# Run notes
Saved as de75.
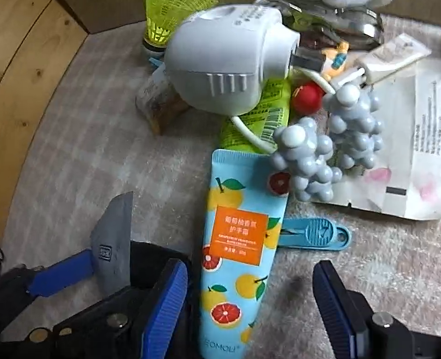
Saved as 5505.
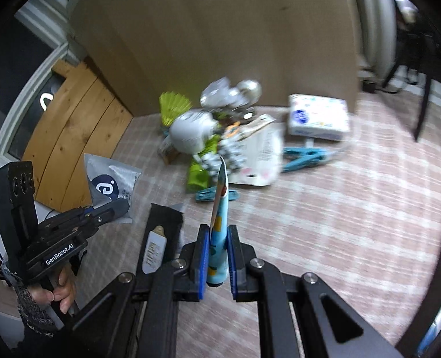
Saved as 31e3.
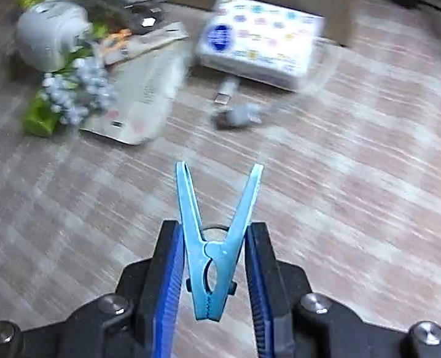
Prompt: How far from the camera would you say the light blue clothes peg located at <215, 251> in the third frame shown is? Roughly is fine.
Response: The camera is separated from the light blue clothes peg located at <215, 251> in the third frame shown by 114 mm.

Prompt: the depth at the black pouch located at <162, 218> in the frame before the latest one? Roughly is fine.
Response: The distance from the camera to the black pouch located at <162, 218> in the frame before the latest one is 240 mm.

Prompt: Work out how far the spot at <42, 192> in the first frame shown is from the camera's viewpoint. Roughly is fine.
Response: The image puts the spot at <42, 192> in the first frame shown at a depth of 267 mm.

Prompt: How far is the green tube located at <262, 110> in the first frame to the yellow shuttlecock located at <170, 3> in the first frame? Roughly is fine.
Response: Measured in 3D, the distance from the green tube located at <262, 110> in the first frame to the yellow shuttlecock located at <170, 3> in the first frame is 139 mm.

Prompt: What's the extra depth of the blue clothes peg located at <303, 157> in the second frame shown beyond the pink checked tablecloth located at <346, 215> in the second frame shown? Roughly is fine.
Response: The depth offset of the blue clothes peg located at <303, 157> in the second frame shown relative to the pink checked tablecloth located at <346, 215> in the second frame shown is 34 mm.

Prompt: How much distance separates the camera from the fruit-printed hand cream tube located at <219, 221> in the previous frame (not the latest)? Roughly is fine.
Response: The estimated depth of the fruit-printed hand cream tube located at <219, 221> in the previous frame (not the latest) from the camera is 101 mm.

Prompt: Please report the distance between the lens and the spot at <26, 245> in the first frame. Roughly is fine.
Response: The spot at <26, 245> in the first frame has a depth from the camera of 258 mm.

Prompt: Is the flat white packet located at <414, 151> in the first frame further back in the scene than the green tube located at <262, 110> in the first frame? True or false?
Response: False

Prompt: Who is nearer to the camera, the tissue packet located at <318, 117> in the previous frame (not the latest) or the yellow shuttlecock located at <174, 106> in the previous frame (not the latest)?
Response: Of the tissue packet located at <318, 117> in the previous frame (not the latest) and the yellow shuttlecock located at <174, 106> in the previous frame (not the latest), the lower depth value goes to the tissue packet.

